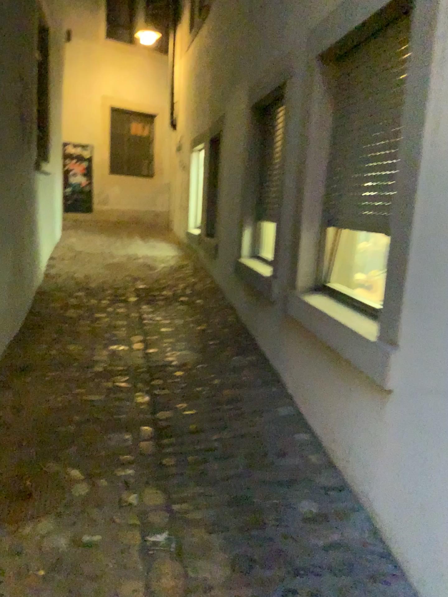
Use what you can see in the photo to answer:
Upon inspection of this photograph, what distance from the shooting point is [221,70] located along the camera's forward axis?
478 cm

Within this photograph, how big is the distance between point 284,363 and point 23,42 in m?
3.00

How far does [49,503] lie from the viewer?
1.79 metres

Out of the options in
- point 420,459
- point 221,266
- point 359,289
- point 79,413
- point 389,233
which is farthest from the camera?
point 221,266

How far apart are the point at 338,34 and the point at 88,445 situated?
6.85ft

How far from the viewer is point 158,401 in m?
2.66

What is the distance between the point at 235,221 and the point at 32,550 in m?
3.04

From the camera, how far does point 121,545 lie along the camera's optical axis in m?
1.63

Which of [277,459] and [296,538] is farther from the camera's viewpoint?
[277,459]

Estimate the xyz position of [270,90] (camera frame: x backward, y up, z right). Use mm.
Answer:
(-3240, 1312, 310)

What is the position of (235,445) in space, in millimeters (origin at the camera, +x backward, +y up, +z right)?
(-2252, -696, 57)

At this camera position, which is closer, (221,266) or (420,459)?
(420,459)

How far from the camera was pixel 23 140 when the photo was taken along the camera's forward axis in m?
3.88

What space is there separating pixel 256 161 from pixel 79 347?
5.94 feet

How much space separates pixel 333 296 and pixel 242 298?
127 cm

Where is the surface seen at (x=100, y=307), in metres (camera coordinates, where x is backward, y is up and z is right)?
(-4.21, -0.13, -1.04)

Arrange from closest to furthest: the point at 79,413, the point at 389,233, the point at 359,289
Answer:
the point at 389,233, the point at 359,289, the point at 79,413

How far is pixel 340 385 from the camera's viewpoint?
6.57 ft

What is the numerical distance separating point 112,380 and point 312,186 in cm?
155

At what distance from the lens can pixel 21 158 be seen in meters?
3.83

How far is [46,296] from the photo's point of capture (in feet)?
14.3

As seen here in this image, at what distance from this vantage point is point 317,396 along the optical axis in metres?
2.24
